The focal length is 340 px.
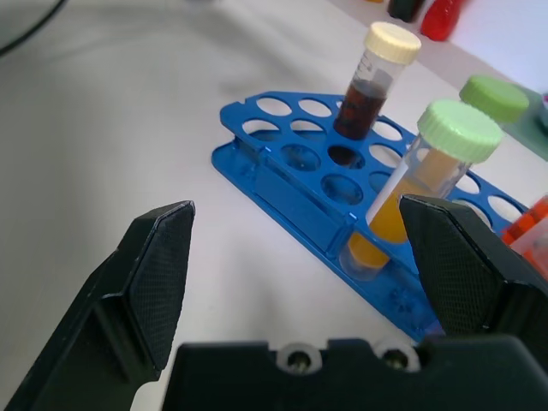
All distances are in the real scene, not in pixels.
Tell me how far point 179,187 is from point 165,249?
163mm

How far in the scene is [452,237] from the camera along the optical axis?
7.5 centimetres

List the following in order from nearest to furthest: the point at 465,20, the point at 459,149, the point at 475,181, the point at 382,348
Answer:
the point at 382,348 → the point at 459,149 → the point at 475,181 → the point at 465,20

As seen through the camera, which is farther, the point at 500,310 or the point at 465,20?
the point at 465,20

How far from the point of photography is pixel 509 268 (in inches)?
2.44

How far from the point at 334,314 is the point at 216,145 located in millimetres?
158

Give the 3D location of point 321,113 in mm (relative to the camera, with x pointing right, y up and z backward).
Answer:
(52, 93, -342)

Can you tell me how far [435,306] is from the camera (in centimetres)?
8.4

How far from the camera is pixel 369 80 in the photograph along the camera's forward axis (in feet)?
0.719

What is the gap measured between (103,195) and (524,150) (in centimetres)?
46.2

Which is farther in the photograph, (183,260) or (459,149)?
(459,149)

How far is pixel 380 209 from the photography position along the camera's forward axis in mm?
183

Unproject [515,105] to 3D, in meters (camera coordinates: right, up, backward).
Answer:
(0.130, 0.053, -0.178)

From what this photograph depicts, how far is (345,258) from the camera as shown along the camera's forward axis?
0.215 metres

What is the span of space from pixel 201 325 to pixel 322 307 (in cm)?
7.1

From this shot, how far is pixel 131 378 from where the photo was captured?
67 mm

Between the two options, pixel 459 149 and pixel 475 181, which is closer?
pixel 459 149

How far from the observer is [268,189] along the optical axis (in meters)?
0.229

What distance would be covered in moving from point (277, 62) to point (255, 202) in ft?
0.739

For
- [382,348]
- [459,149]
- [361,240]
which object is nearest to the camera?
[382,348]

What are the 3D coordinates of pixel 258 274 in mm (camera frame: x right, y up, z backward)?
(-7, -41, -204)

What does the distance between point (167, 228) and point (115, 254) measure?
1.5cm

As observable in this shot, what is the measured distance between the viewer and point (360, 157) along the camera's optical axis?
244mm
